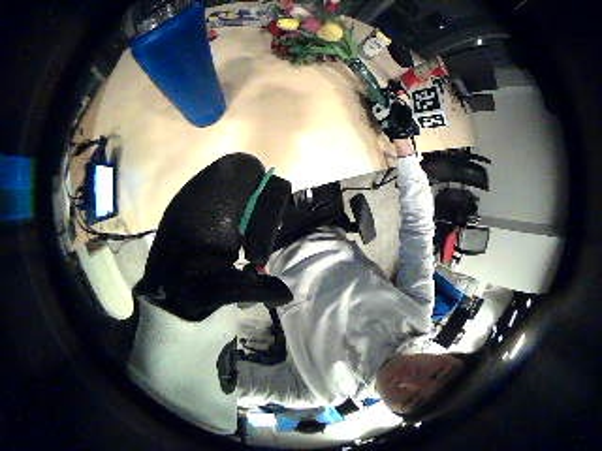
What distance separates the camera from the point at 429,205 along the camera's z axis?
349 millimetres

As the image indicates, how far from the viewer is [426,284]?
284mm

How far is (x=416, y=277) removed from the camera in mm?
306

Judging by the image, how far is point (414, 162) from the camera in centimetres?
36.5

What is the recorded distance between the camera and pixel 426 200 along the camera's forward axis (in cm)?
35.0

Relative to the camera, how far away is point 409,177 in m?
0.370

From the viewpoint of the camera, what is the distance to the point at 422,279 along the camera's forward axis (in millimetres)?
295

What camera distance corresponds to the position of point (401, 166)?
1.262 ft
